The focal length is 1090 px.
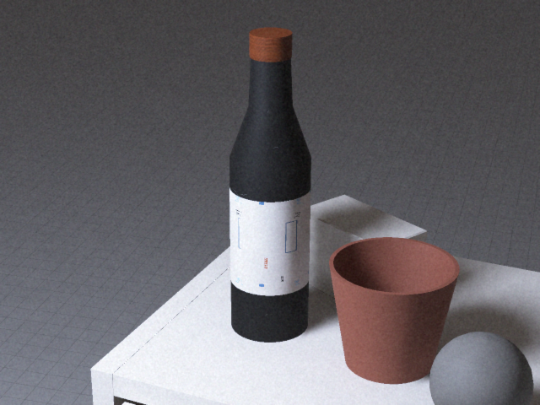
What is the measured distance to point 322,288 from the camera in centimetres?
89.9

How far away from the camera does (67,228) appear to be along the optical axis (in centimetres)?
173.6

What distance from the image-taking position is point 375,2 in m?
3.24

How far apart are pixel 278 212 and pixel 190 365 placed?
0.13 meters

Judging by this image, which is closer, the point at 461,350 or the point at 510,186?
the point at 461,350

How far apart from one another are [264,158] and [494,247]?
3.195 feet

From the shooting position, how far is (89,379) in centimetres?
132.7

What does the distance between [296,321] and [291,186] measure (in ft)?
0.37

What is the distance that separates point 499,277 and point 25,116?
4.953 feet

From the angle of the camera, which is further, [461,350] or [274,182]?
[274,182]

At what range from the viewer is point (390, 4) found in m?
3.21

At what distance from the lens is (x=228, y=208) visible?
181.0cm

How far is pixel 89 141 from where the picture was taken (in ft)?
6.92

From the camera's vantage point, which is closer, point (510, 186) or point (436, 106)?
point (510, 186)

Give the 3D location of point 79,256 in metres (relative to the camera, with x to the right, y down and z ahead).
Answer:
(-0.286, 0.081, 1.642)

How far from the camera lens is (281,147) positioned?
772 millimetres

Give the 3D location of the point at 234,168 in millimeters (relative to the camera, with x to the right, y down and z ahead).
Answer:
(-25, -25, 785)
